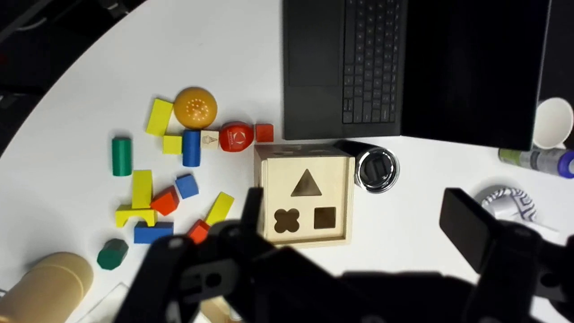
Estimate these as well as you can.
Which of the red apple or the lid leaves more empty space between itself and the top of the image?
The lid.

After applying np.flipud to the image, which would appear lower, the red apple or the lid?
The red apple.

